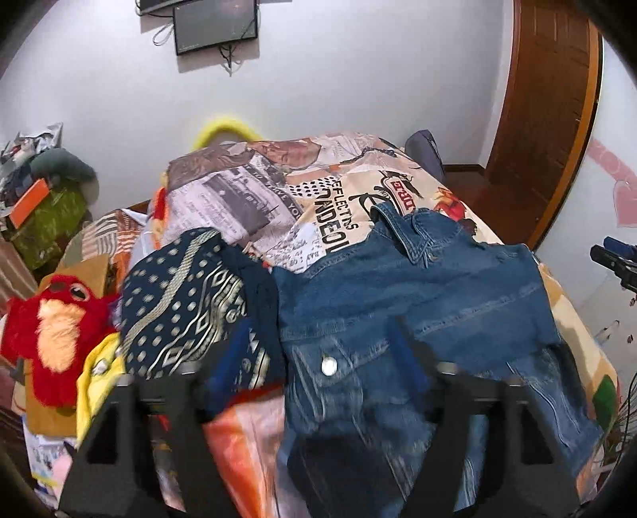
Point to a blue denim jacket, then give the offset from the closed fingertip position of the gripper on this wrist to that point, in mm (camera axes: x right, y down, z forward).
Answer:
(418, 303), offset (128, 24, 163)

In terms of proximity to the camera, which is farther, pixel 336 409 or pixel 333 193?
pixel 333 193

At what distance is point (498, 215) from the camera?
1.34 m

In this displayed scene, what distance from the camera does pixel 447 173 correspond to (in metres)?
1.69

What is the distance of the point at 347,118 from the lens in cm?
122.5

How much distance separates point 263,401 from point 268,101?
4.106ft

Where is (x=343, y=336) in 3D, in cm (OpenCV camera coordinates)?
(2.8, 9.1, 27.0)

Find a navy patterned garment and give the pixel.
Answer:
[183, 303]

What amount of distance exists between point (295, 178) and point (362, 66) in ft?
3.27

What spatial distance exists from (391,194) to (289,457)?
49.5 cm

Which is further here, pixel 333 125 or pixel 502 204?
pixel 502 204

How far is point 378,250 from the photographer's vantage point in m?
0.35

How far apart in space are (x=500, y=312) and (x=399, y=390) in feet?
0.71

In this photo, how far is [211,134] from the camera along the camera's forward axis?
1.05m

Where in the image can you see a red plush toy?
(48, 331)

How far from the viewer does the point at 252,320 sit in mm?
244

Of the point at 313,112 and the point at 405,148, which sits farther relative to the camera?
the point at 405,148

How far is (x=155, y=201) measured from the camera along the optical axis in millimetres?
451

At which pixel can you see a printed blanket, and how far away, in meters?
(279, 207), 0.489 meters

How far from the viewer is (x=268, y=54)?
0.85 metres

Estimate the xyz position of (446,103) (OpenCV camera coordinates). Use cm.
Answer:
(87.2, -105.3, 126.8)
